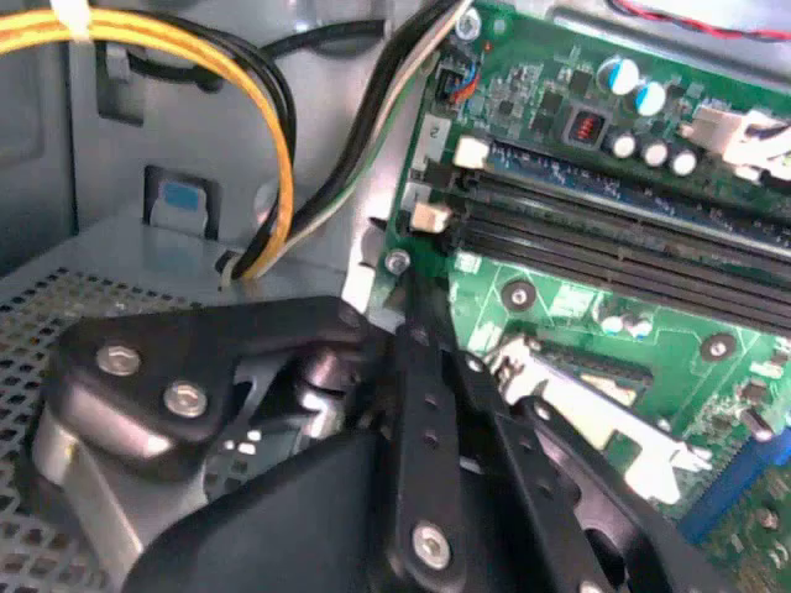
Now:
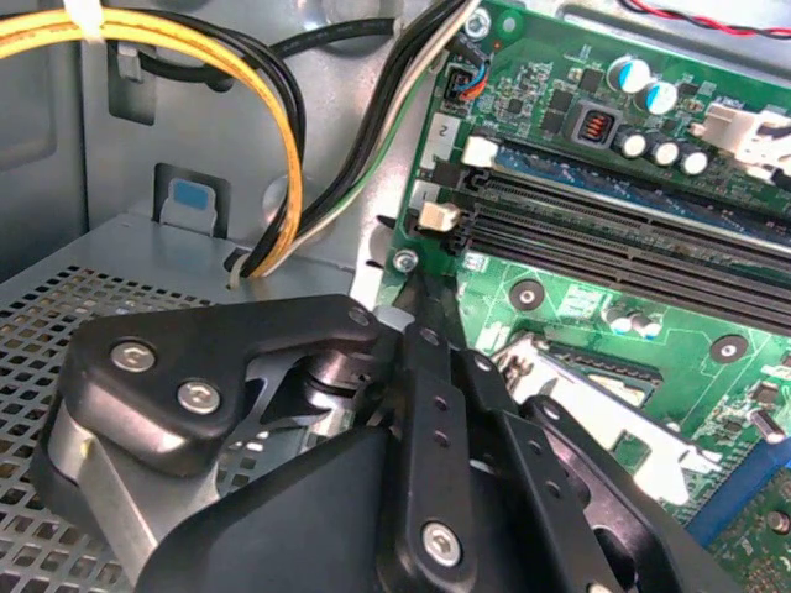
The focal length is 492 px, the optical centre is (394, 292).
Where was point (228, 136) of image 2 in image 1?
[216, 136]
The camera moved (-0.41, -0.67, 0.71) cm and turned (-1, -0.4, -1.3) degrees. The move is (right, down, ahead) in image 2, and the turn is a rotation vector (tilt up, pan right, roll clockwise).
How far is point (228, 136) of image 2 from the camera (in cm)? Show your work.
Same point in image 1: (216, 136)
Lens distortion: small
With the camera's turn undone = (216, 136) rotated by (1, 0.4, 1.3) degrees = (223, 123)
Shift in y = 123 - 136 = -13 px
Pixels from centre = 123 - 292 = -169 px
Depth = (focal length * move down - pixels from centre * move ahead) / shift = (492 * (-0.67) - (-169) * 0.71) / (-13) = (-329.64 - (-119.99)) / (-13) = -209.65 / (-13) = 16.1 cm
